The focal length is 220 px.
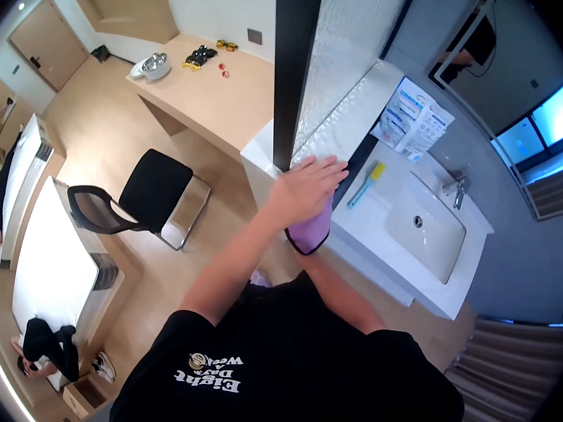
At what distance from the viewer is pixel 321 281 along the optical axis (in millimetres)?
473

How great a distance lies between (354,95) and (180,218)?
1478mm

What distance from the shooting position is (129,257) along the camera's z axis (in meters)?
1.38

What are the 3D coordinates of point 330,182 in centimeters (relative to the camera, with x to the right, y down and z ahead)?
(9.3, -5.3, 40.4)

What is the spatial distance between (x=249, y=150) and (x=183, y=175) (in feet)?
2.83

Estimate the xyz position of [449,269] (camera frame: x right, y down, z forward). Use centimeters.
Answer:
(73.9, 25.3, 71.1)

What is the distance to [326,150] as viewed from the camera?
0.45 meters

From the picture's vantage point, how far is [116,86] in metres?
1.86

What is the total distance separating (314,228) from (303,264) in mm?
98

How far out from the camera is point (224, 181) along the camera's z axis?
4.923ft

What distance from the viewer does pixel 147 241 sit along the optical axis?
4.516 ft

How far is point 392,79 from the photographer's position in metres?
0.54

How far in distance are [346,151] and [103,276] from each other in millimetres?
1489

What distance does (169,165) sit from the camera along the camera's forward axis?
3.771ft

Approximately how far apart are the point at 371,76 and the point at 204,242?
4.616 ft

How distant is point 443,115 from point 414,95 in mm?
134

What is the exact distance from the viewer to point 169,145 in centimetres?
159.8

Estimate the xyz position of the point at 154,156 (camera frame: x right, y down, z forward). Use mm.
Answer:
(-790, -341, 1157)
